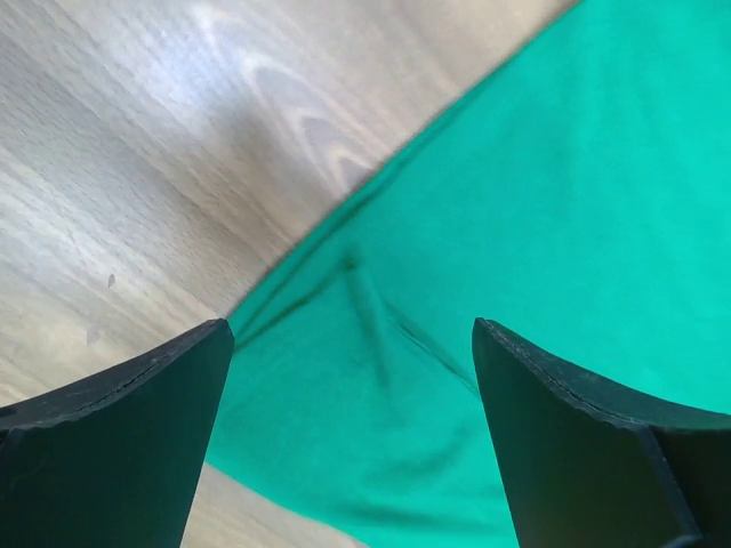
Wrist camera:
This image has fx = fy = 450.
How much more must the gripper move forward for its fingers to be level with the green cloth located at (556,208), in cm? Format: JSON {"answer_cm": 9.7}
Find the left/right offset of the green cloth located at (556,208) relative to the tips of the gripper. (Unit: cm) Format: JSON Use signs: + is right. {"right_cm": 10.7}
